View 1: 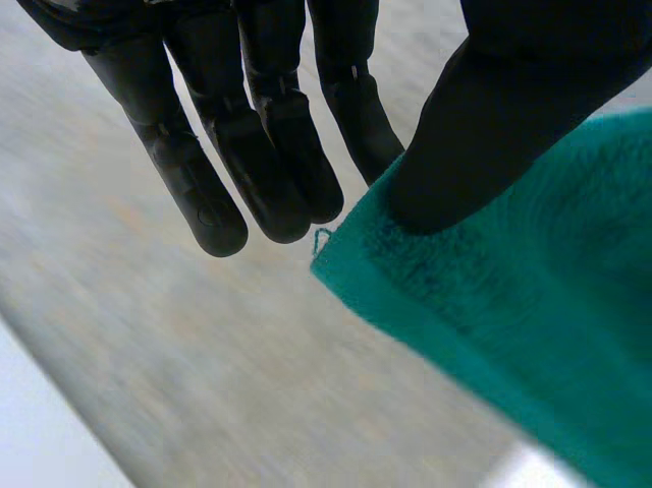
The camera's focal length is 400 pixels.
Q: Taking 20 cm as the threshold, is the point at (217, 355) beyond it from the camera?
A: yes
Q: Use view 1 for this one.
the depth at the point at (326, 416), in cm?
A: about 50.4 cm
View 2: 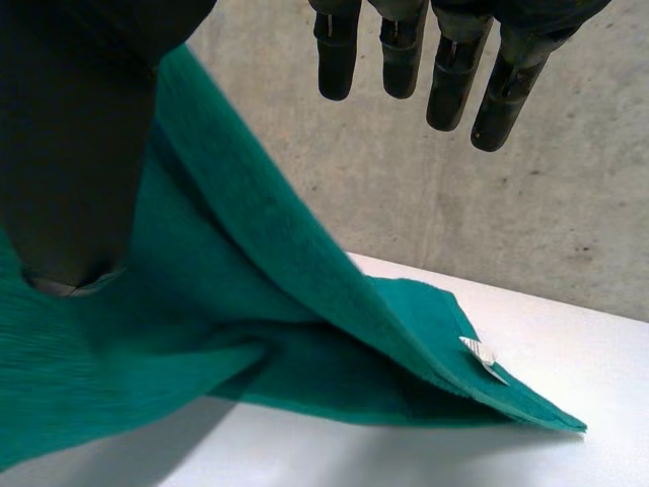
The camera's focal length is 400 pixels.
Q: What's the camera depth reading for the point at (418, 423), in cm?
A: about 27.3 cm
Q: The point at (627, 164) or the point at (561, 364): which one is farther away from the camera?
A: the point at (627, 164)
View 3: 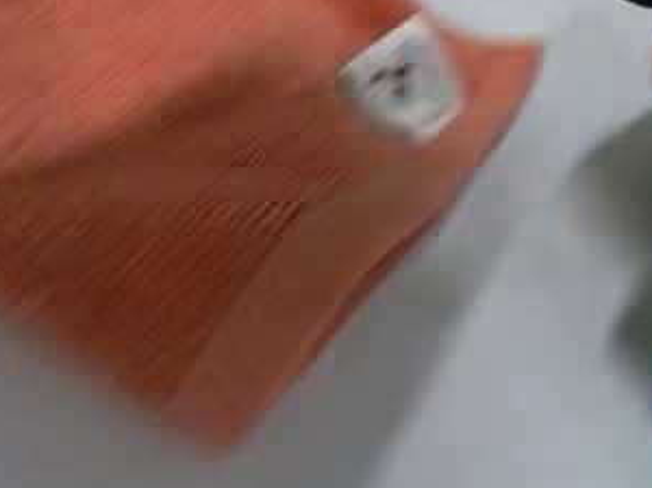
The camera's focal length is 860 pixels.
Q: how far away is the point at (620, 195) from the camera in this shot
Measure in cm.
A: about 34.0 cm
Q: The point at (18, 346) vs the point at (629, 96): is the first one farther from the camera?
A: no
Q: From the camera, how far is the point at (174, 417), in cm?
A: about 18.1 cm
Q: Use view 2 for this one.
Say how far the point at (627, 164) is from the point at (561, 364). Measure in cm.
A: about 27.5 cm
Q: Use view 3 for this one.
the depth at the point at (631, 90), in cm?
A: about 42.0 cm
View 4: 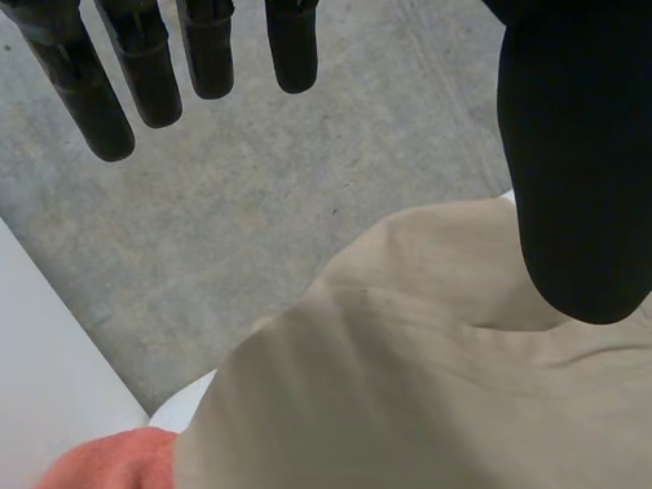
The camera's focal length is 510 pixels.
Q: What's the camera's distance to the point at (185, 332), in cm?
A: about 66.9 cm
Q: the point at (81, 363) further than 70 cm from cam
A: no
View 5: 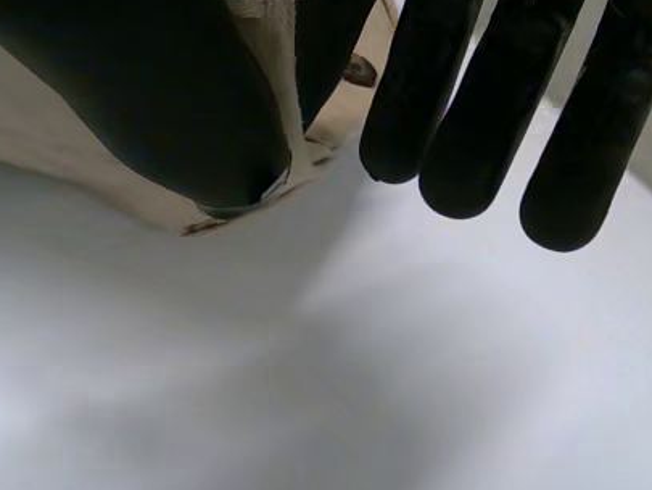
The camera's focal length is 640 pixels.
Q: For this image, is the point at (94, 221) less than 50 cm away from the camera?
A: yes
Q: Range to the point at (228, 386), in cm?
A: about 19.8 cm
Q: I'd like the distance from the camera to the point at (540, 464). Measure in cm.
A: about 23.2 cm
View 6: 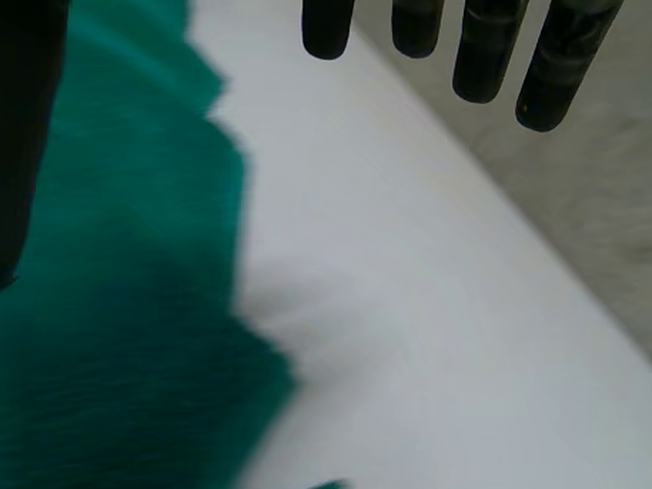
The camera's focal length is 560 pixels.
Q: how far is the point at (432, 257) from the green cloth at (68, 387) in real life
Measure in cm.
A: about 35.2 cm
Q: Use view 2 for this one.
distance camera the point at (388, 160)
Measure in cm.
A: about 63.4 cm
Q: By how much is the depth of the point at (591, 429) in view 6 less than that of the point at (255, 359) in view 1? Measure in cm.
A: 9.0 cm
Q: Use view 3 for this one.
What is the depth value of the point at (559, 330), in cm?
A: about 26.6 cm
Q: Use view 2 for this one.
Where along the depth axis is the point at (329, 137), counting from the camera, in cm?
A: about 68.2 cm
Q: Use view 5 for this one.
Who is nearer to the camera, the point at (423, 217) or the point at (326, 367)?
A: the point at (326, 367)
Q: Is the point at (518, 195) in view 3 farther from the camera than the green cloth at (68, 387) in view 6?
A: yes
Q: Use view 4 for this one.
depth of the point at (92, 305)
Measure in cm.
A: about 64.1 cm
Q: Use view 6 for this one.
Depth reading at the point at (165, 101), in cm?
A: about 26.3 cm
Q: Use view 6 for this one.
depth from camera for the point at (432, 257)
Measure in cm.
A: about 46.5 cm
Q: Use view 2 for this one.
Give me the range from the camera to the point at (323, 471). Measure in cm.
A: about 22.9 cm
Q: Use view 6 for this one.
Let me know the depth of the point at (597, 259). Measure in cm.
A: about 64.2 cm
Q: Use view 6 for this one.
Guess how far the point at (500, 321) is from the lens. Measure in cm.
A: about 46.1 cm
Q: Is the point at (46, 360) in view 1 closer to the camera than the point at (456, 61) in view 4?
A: yes
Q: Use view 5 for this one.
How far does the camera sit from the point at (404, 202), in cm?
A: about 32.1 cm
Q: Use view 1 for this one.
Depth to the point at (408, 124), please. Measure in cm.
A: about 57.7 cm
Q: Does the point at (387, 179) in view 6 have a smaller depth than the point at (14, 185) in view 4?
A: yes
